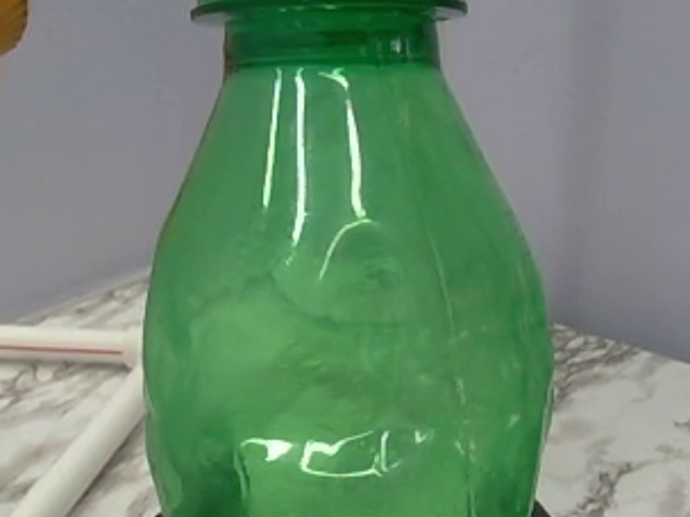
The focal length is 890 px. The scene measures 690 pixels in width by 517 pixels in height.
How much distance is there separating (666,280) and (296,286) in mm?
679

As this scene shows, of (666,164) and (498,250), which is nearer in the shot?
(498,250)

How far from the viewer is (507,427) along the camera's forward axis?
98 millimetres

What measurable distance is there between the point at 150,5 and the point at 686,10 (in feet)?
1.50

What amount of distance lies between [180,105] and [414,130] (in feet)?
2.68

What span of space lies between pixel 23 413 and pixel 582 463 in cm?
38.9

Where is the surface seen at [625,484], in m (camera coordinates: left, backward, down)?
(-0.174, -0.529, 0.139)

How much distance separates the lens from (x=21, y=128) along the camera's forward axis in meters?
0.77

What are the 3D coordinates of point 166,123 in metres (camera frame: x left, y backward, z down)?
(0.167, -0.880, -0.125)

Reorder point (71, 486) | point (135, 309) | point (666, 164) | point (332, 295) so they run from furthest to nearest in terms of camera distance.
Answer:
point (135, 309) > point (666, 164) > point (71, 486) > point (332, 295)

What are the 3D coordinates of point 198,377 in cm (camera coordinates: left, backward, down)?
(1.5, -9.5, 1.3)

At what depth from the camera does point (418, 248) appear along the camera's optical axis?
0.10 meters

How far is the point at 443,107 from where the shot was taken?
0.338 feet

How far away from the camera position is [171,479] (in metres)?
0.10

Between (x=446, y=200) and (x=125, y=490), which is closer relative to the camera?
(x=446, y=200)

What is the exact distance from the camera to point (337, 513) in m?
0.09

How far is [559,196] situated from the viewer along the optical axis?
0.76 metres

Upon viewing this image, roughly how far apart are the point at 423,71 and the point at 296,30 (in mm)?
15

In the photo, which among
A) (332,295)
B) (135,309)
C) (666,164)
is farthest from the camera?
(135,309)

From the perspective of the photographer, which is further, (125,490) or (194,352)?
(125,490)

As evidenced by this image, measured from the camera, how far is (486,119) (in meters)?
0.79

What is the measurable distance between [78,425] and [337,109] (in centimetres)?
57.0

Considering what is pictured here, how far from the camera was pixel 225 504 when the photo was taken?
3.66 inches
